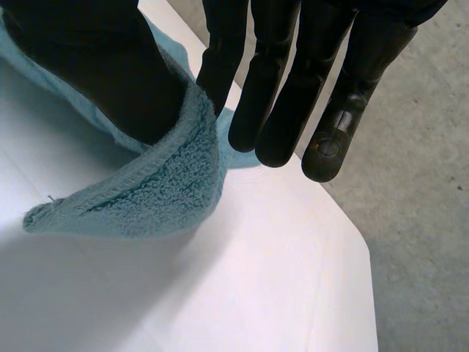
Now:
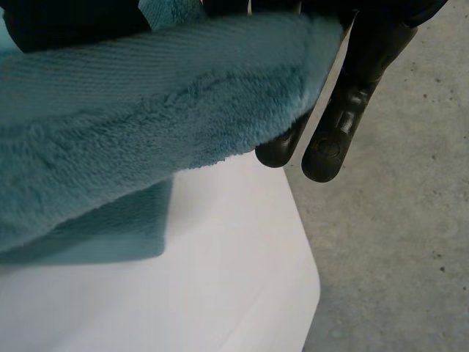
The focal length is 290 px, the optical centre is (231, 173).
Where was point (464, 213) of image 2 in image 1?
[458, 136]
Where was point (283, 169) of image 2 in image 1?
[297, 156]
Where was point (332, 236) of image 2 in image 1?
[359, 196]
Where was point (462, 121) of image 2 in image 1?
[426, 65]
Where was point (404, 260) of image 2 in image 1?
[425, 193]
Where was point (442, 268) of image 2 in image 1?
[459, 187]
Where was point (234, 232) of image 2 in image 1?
[287, 215]
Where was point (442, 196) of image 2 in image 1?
[435, 129]
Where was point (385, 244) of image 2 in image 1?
[405, 185]
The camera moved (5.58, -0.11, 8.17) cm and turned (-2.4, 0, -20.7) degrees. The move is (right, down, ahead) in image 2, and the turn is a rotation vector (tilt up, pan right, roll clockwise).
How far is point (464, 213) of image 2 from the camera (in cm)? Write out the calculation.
Same point in image 1: (458, 136)
Lens distortion: small
Without the rotation = (458, 136) rotated by (2.4, 0, 20.7) degrees = (459, 207)
Disparity in y = 207 - 213 = -6 px, too small to triangulate
Depth ≈ 46.0 cm
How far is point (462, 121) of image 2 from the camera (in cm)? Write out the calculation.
Same point in image 1: (426, 65)
Lens distortion: small
Without the rotation = (426, 65) rotated by (2.4, 0, 20.7) degrees = (456, 129)
Disparity in y = 129 - 121 = 8 px, too small to triangulate
Depth ≈ 44.2 cm
